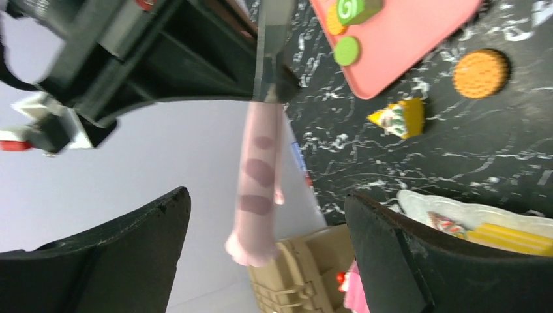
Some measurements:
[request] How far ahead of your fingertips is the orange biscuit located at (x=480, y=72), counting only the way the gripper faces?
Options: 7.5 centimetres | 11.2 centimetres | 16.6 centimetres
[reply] 16.6 centimetres
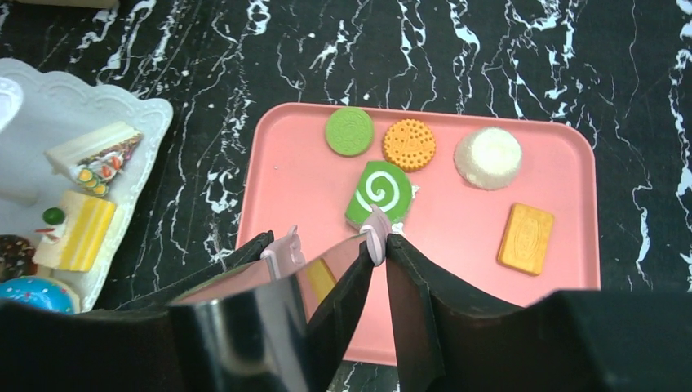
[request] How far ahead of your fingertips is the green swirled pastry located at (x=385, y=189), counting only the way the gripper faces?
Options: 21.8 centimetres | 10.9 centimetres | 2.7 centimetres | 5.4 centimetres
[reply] 10.9 centimetres
